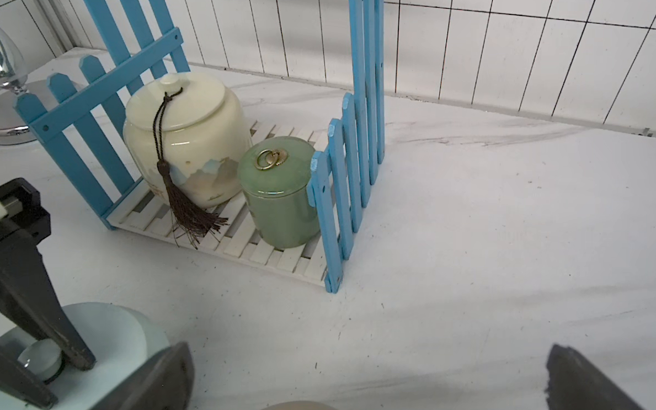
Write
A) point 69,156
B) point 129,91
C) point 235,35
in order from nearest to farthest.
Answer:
point 69,156 < point 129,91 < point 235,35

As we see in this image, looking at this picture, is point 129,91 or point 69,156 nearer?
point 69,156

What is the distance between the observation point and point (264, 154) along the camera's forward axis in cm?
36.9

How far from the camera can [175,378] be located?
0.098 metres

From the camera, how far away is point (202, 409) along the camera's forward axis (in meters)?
0.347

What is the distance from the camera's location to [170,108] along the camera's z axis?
389 mm

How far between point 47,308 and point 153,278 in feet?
0.684

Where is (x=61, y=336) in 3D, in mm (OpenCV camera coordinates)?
(-145, 65, 232)

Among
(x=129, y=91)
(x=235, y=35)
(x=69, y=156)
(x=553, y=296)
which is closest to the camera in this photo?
(x=553, y=296)

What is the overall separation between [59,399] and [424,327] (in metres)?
0.272

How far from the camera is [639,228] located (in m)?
0.401

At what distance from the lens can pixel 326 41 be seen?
63.3cm

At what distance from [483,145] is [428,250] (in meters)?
0.195

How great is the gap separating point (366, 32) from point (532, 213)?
289mm

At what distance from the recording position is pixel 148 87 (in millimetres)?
413

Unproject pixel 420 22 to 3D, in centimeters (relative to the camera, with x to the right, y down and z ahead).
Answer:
(14.4, -26.6, 53.9)

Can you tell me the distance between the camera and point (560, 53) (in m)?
0.482

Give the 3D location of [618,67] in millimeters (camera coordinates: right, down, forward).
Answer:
(413, -181, 464)

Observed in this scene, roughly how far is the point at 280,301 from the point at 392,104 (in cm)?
35.1

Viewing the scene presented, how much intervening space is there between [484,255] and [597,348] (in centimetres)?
12.5

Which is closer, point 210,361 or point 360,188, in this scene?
point 210,361

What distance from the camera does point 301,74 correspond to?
0.698m

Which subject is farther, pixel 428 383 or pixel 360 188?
pixel 360 188
